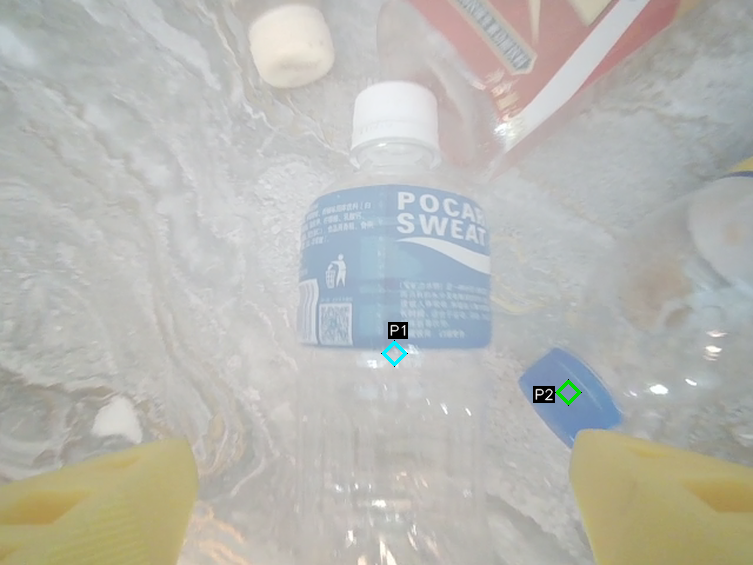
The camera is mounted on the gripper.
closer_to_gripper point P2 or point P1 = point P1
